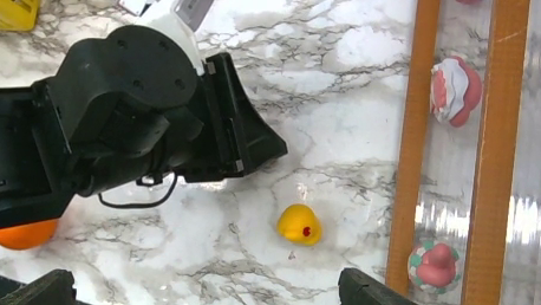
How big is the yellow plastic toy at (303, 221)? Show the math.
True size: about 3.6 cm
Endpoints: (293, 242), (310, 208)
Size in the image = sqrt((310 - 293)^2 + (242 - 208)^2) = 38 px
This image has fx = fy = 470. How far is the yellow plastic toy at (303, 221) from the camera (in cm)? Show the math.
Depth = focal length * true size / size in the image = 470 * 3.6 / 38 = 44.5 cm
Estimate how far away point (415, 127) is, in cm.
43.0
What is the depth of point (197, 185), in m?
0.51
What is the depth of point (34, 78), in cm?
59.3
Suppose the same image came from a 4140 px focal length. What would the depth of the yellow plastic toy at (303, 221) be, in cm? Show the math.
Depth = focal length * true size / size in the image = 4140 * 3.6 / 38 = 392.2 cm
